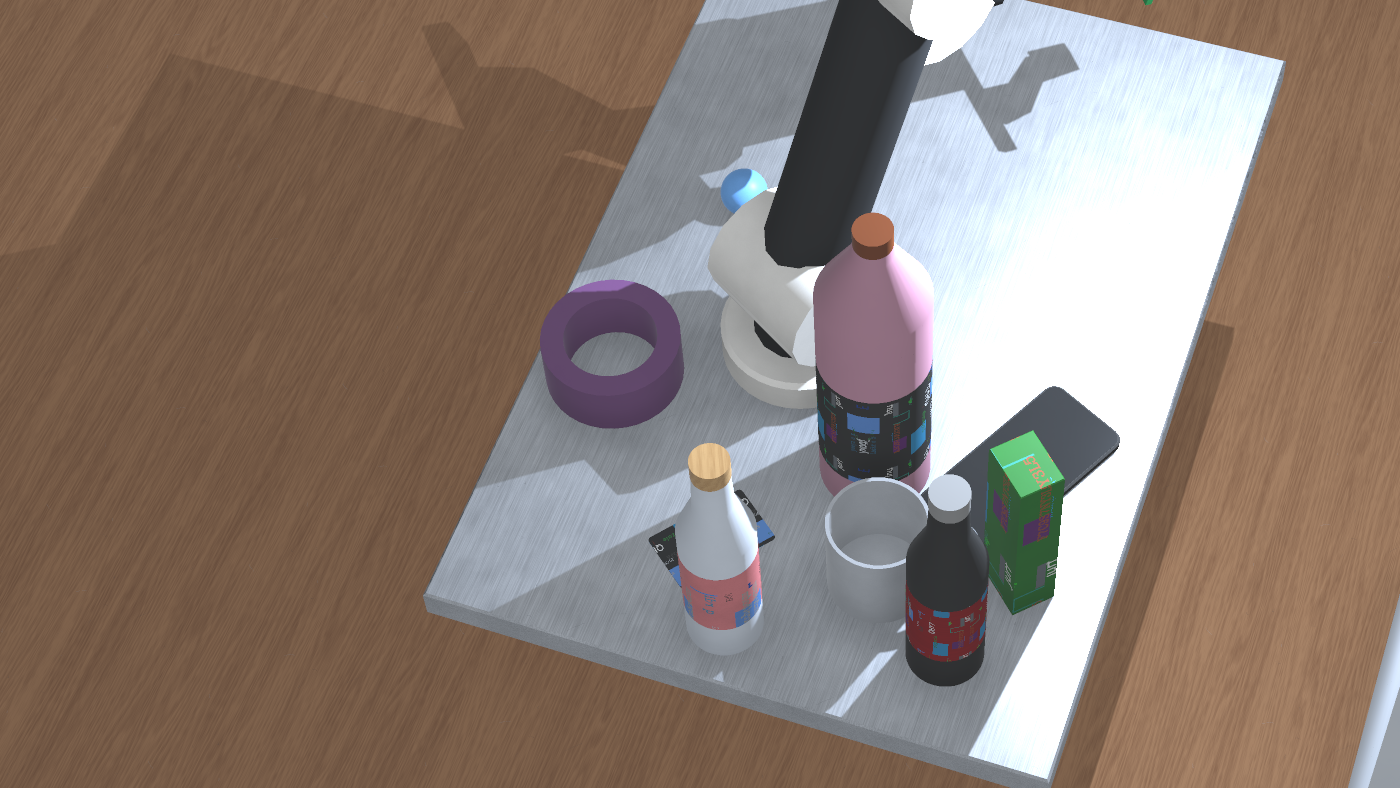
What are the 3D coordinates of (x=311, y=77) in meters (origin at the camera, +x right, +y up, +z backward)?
(-0.483, 0.393, -3.576)

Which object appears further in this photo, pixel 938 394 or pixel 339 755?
pixel 339 755

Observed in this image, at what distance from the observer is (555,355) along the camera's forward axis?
90.62 inches

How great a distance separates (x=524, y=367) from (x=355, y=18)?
58.8 centimetres

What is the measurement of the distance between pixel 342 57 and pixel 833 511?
1.600 metres

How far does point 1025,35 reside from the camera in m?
2.521

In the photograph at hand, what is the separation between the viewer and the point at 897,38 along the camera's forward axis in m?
2.069

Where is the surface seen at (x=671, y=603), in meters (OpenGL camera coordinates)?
(-0.022, -0.162, -2.225)

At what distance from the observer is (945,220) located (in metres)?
2.414

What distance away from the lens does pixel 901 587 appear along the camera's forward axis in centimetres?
216.6

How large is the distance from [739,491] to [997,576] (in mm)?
220

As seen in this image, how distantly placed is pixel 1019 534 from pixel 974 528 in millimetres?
137

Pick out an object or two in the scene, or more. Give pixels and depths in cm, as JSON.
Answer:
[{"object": "mug", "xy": [872, 546], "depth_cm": 223.9}, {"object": "ball", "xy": [741, 188], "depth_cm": 239.8}]

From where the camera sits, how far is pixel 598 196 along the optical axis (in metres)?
3.448

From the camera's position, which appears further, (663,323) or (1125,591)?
(1125,591)

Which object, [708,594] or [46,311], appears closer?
[708,594]

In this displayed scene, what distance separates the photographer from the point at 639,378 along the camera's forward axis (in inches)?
89.96

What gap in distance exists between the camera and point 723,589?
211.3 centimetres
